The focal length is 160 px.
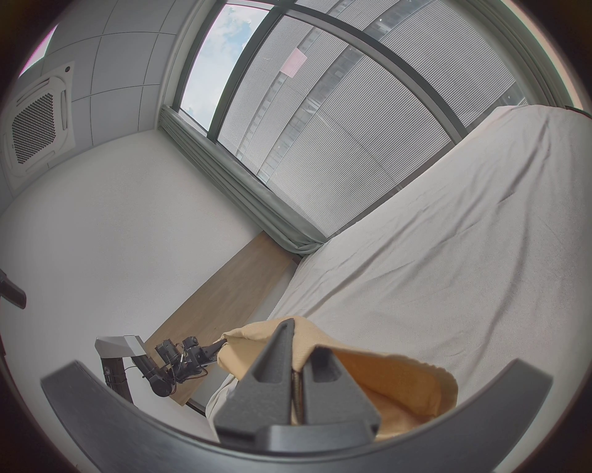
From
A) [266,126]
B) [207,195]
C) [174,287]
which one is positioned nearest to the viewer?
[174,287]

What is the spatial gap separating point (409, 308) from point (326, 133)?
3.937 feet

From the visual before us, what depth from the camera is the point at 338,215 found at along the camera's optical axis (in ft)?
4.39

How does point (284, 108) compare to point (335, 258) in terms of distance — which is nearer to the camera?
point (335, 258)

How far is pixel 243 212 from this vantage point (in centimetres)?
154.8

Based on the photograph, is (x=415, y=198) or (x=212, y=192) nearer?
(x=415, y=198)

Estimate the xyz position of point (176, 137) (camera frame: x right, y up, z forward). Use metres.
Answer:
(-1.339, 1.125, 1.356)

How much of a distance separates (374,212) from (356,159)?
1.367 feet

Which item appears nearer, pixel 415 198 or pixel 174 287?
pixel 415 198

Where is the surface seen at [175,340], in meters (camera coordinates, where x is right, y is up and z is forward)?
(-0.699, -0.602, 0.692)

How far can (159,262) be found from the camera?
2.927 ft

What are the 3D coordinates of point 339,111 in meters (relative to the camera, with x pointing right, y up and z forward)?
(0.311, 0.891, 0.930)

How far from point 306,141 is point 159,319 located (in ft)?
5.25

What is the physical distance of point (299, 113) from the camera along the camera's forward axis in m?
1.04

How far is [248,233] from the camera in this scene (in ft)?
4.73

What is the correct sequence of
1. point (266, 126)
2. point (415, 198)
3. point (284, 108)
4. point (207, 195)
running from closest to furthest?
1. point (415, 198)
2. point (284, 108)
3. point (266, 126)
4. point (207, 195)

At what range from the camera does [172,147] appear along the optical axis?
1485 millimetres

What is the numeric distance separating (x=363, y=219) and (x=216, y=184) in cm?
143.0

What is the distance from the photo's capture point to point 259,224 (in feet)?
4.82

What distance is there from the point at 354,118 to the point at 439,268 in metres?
1.09

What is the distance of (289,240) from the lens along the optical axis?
1.43 m

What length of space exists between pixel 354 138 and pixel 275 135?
0.65 m

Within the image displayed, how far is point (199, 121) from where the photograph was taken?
1.44m
